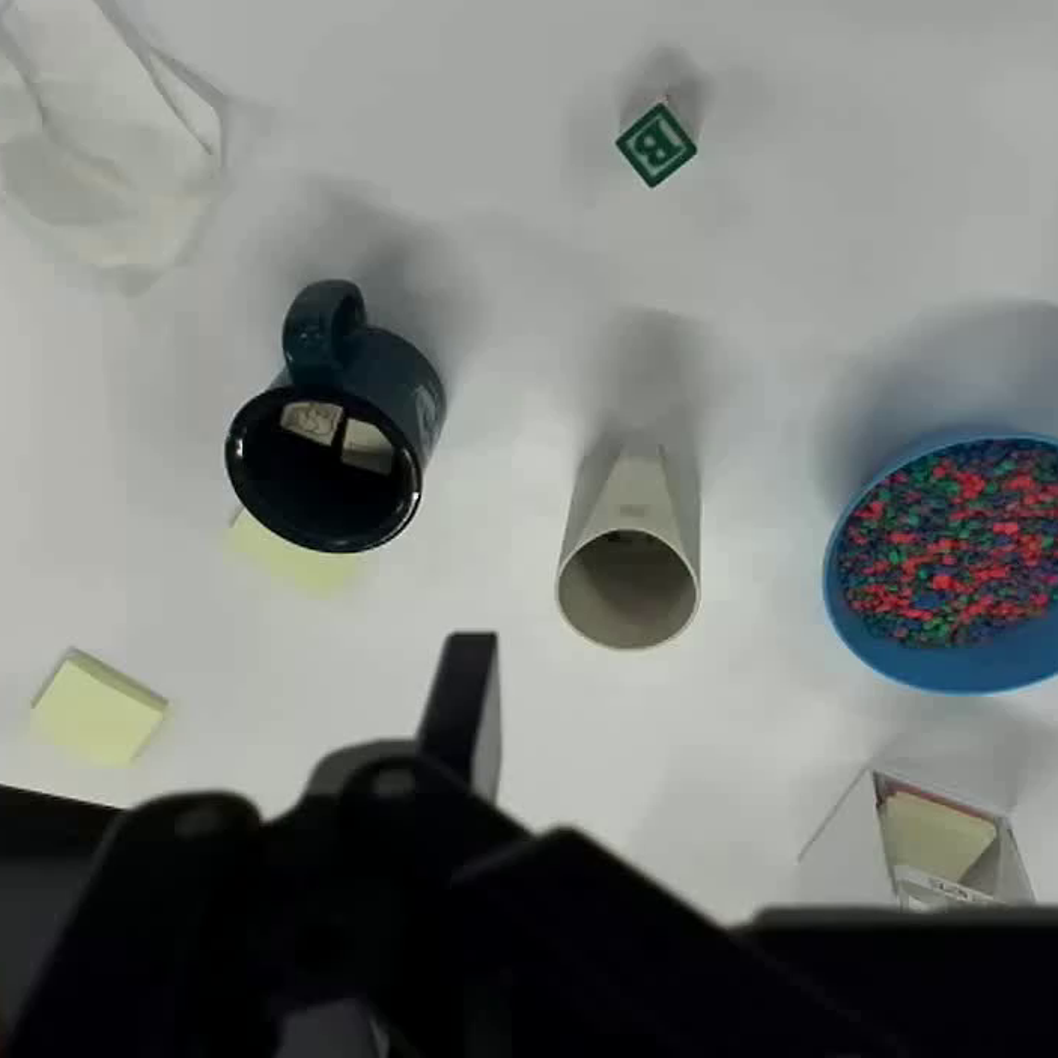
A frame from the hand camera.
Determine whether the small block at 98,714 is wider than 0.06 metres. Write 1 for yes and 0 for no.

1

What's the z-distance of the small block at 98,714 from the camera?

about 0.817 metres

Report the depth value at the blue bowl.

about 0.645 metres

